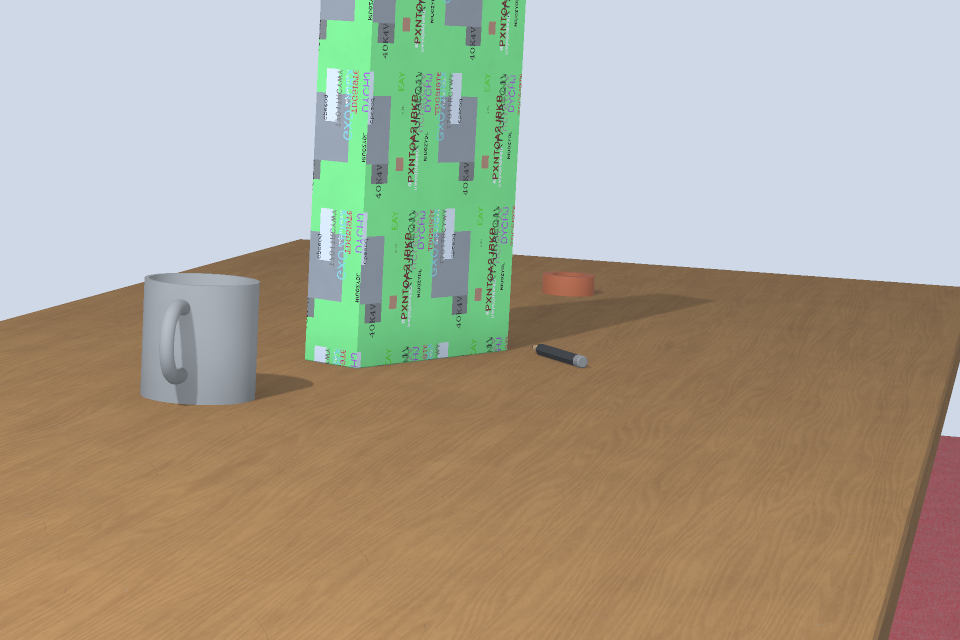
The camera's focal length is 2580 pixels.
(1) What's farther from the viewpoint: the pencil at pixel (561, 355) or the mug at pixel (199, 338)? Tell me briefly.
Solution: That would be the pencil.
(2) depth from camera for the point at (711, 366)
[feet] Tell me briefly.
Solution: About 6.7 feet.
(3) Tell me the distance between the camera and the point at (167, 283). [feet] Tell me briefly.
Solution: Looks like 5.7 feet.
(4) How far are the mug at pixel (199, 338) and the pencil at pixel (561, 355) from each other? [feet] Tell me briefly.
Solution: I get 1.3 feet.
